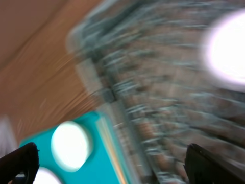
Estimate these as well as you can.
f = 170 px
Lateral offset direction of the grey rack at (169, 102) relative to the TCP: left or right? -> right
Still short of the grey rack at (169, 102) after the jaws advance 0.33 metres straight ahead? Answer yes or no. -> no
